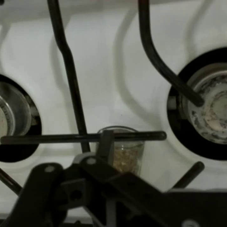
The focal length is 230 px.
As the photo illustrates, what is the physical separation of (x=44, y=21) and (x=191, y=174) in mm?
177

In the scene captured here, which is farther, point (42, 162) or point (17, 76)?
point (42, 162)

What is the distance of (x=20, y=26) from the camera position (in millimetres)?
216

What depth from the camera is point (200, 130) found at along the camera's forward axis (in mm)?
187

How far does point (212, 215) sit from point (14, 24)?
8.59 inches

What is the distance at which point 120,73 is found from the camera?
20.7 cm

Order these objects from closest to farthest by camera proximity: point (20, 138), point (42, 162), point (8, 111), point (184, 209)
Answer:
point (184, 209)
point (20, 138)
point (8, 111)
point (42, 162)

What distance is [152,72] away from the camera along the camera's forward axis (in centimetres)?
19.9

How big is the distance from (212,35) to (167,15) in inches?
1.53

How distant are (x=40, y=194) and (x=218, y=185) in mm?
185

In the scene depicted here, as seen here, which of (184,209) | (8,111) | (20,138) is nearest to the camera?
(184,209)

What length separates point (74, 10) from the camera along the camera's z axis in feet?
0.651

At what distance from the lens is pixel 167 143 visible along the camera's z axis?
218mm

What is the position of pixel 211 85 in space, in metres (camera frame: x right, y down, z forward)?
(0.076, -0.022, 0.175)

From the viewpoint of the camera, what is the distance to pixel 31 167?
265 millimetres

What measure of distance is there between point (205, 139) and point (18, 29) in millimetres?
198

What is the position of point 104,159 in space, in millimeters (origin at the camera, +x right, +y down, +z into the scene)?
(-4, 25, 125)

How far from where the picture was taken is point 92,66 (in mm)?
211

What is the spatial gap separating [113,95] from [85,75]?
0.102ft

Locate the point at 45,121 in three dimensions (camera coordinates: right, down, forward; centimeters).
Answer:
(-6.9, 0.8, 24.2)

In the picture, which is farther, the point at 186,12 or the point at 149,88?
the point at 149,88

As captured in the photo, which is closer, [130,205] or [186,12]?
[130,205]

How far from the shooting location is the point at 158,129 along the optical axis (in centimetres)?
21.5
